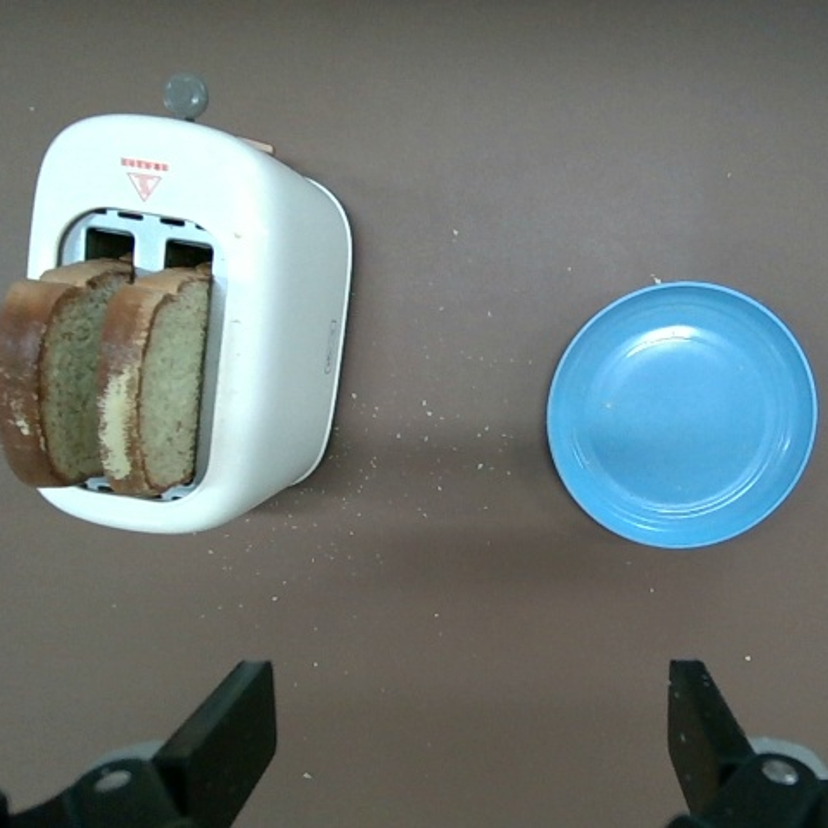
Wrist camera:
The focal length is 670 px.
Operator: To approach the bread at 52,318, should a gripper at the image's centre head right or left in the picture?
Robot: Left.
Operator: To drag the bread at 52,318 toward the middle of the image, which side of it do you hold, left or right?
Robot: Right.
